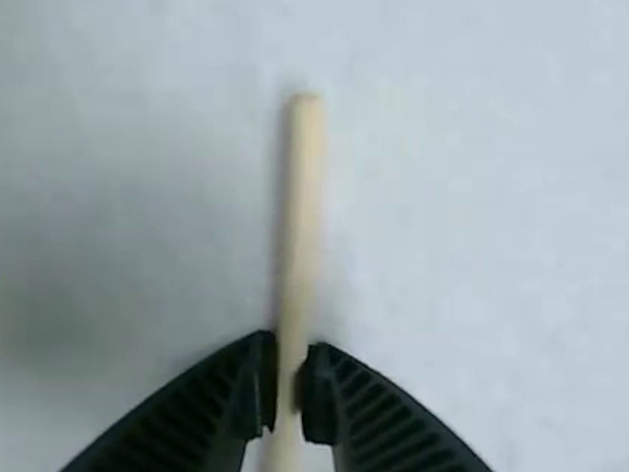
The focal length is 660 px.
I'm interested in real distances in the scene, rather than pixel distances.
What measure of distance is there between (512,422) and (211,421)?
0.072m

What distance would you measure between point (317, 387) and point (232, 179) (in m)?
0.041

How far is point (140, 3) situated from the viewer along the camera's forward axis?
112 mm

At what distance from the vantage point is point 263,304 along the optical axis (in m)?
0.131

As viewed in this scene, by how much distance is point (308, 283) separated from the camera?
13.2 cm

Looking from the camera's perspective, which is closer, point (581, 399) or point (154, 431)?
point (154, 431)

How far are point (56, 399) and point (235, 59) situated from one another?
0.253ft

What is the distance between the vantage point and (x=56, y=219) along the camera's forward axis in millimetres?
123

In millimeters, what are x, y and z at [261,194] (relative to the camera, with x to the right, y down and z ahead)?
(-10, -8, 124)

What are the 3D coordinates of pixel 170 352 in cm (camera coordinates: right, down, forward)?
(-2.9, 2.4, 13.3)

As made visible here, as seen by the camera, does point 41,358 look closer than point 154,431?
No

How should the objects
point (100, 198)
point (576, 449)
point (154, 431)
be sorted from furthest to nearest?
point (576, 449) → point (100, 198) → point (154, 431)

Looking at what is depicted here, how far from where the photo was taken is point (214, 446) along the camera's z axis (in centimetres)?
10.2

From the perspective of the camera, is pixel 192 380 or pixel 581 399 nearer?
pixel 192 380

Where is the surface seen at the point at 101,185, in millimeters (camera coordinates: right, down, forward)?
(-39, -9, 121)

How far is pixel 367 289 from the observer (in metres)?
0.134

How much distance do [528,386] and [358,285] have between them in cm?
4.4

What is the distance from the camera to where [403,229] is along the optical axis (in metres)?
0.129

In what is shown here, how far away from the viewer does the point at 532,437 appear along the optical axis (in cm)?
14.7

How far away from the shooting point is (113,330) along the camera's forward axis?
131mm

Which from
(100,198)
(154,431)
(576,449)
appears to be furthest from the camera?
(576,449)
